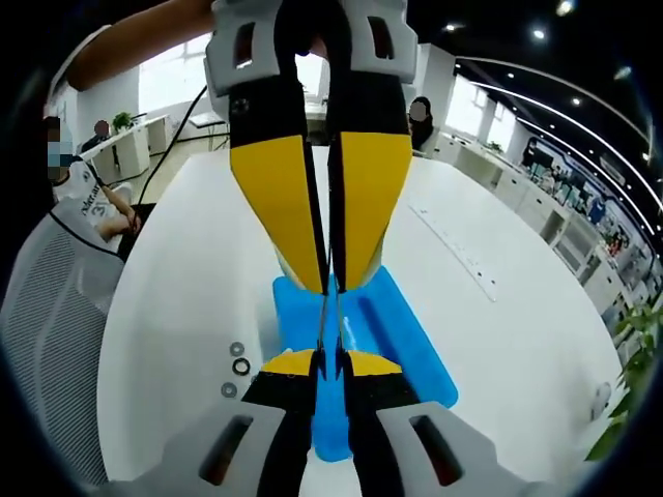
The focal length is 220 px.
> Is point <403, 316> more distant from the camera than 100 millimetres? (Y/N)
Y
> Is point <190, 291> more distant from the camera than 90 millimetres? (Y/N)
Y
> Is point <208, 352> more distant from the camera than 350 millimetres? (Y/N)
N
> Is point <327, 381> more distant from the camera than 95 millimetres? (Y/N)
Y
